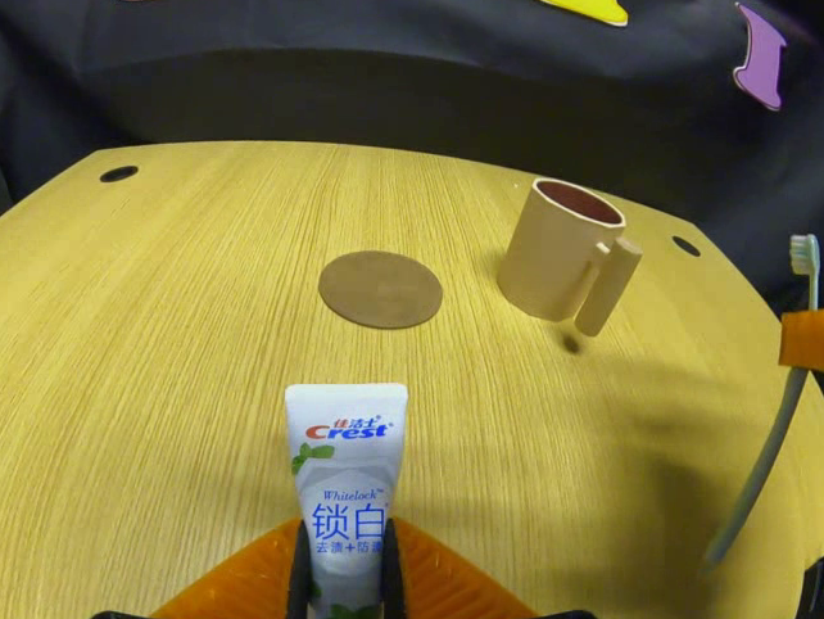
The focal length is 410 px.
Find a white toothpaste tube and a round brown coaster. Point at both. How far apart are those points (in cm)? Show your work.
White toothpaste tube: pixel (348, 425), depth ≈ 13.0 cm
Round brown coaster: pixel (376, 287), depth ≈ 28.9 cm
Gap in the image plane ≈ 8.5 cm
Depth gap = 28.9 − 13.0 = 15.9 cm
Distance = √(gap in the image plane² + depth gap²) = √(8.5² + 15.9²) = 18.0 cm
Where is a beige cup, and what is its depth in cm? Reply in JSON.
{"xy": [570, 261], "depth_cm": 23.6}
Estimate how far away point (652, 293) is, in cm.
33.7
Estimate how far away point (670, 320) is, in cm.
31.1
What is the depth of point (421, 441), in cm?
20.8
